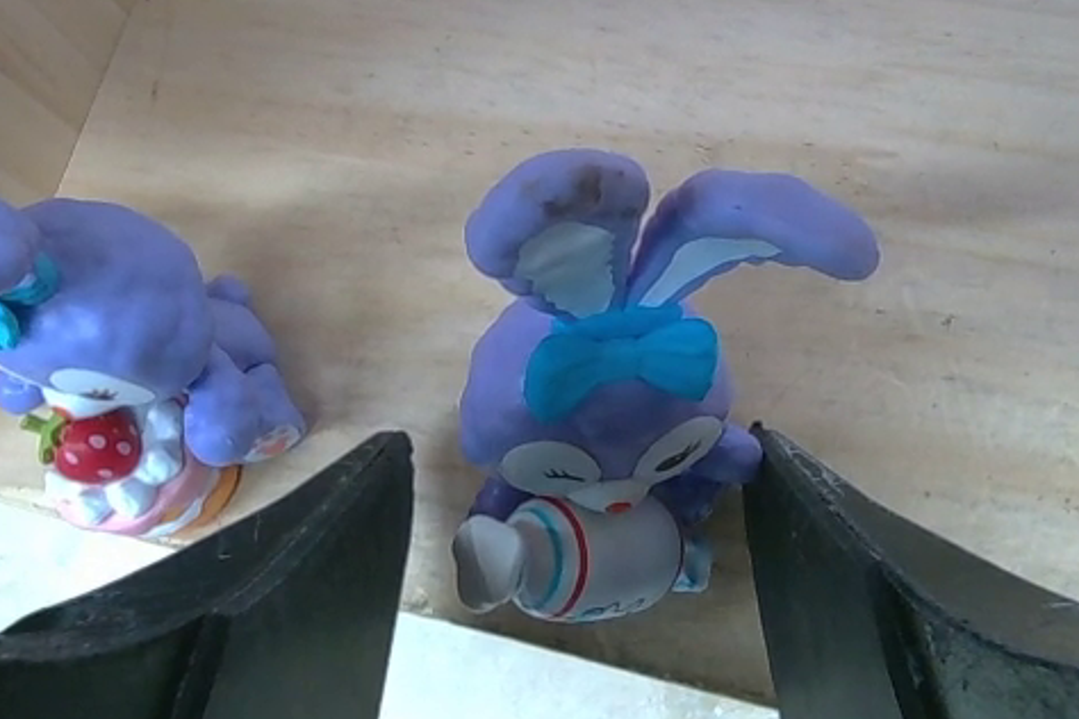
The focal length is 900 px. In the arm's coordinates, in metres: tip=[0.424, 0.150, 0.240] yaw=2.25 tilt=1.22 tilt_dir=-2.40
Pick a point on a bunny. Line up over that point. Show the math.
Bunny: at (92, 317)
Going straight down, the gripper lands at: (585, 456)
Gap right in the image ≈ -0.059 m
Gap up in the image ≈ 0.010 m
Image right, in the arm's axes = (cos(yaw), sin(yaw)) = (cos(2.25), sin(2.25)) = (-0.628, 0.778)
Image up, in the arm's axes = (-sin(yaw), cos(yaw)) = (-0.778, -0.628)
Move = gap right × image right + gap up × image up = -0.059 × (-0.628, 0.778) + 0.010 × (-0.778, -0.628) = (0.029, -0.052) m
New position = tip + move = (0.424, 0.150) + (0.029, -0.052) = (0.453, 0.098) m
Distance to move = √(0.029² + (-0.052)²) = 0.060 m
Lined up before moving (within 0.02 m)? 0.060 ≥ 0.02, so no
